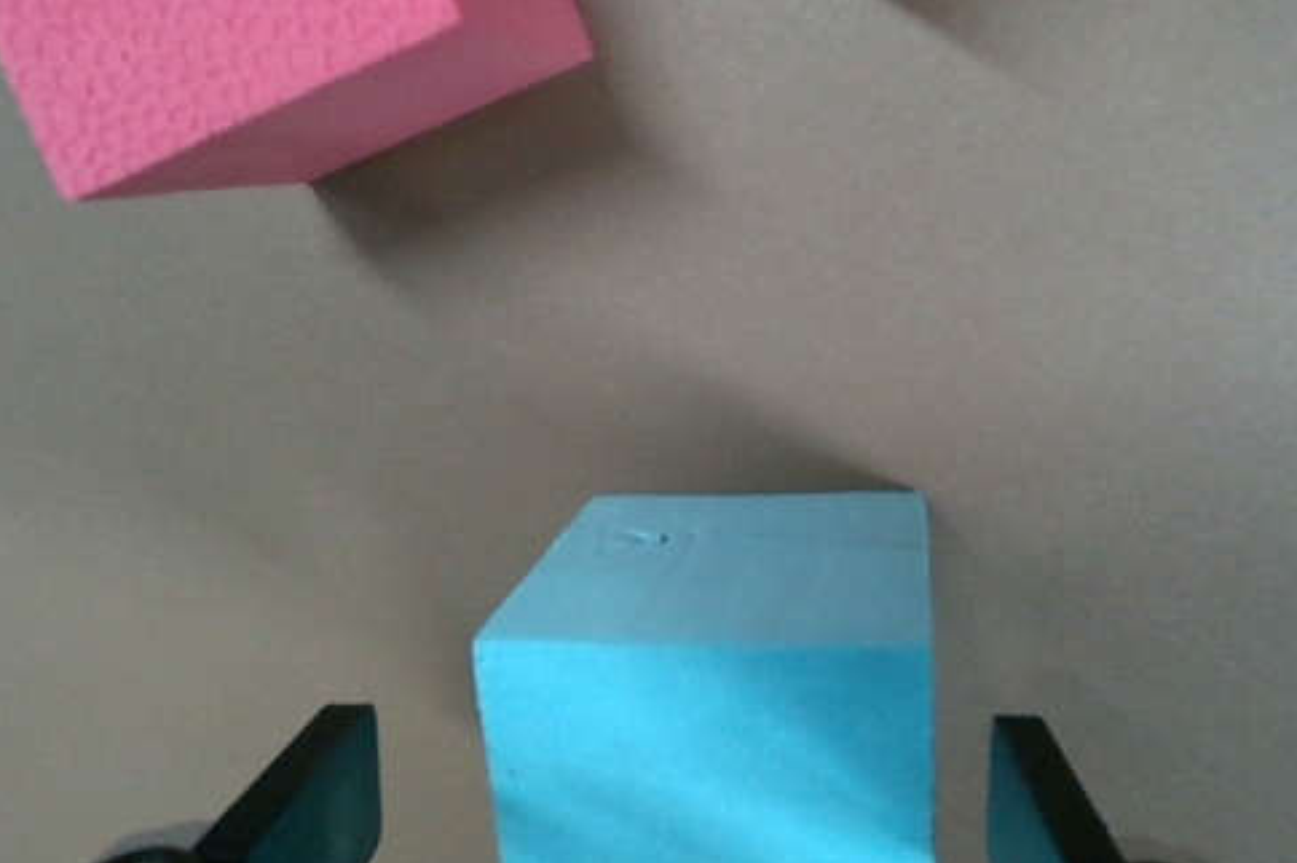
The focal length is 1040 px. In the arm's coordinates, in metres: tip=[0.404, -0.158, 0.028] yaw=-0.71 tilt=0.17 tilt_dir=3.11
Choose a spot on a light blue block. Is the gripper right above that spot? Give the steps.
Light blue block: pixel (703, 767)
Where the gripper would land: (685, 765)
Error right in the picture ≈ 0.008 m
Error up in the picture ≈ 0.017 m
Picture right, in the arm's axes = (cos(yaw), sin(yaw)) = (cos(-0.71), sin(-0.71)) = (0.758, -0.652)
Picture up, in the arm's axes = (-sin(yaw), cos(yaw)) = (0.652, 0.758)
Move = error right × picture right + error up × picture up = 0.008 × (0.758, -0.652) + 0.017 × (0.652, 0.758) = (0.017, 0.008) m
New position = tip + move = (0.404, -0.158) + (0.017, 0.008) = (0.421, -0.150) m
Distance to move = √(0.017² + 0.008²) = 0.019 m
Lined up (within 0.02 m)? 0.019 < 0.02, so yes
